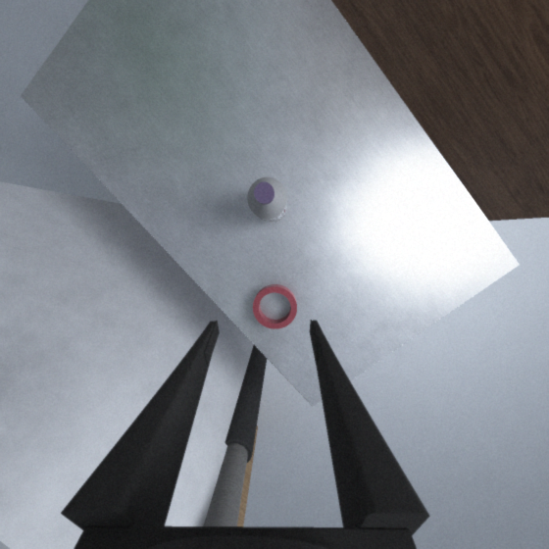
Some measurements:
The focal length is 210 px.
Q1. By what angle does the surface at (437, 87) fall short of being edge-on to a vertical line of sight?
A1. 0 degrees.

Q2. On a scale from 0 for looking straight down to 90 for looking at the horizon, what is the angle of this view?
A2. 11 degrees.

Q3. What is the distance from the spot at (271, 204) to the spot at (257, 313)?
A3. 265 mm.

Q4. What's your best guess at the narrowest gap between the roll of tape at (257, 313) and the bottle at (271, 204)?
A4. 145 mm.

